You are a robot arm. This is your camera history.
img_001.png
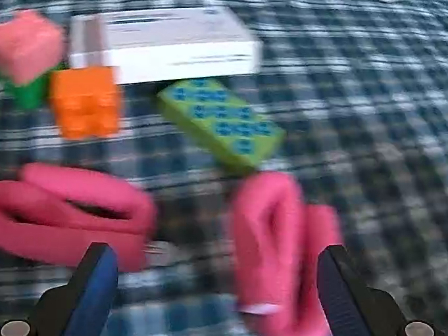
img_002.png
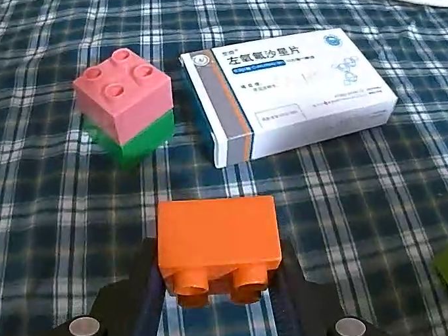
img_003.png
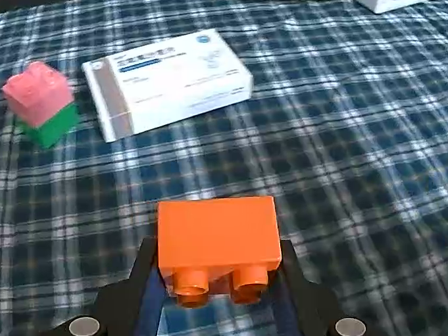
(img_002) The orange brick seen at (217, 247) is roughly 3 cm across.
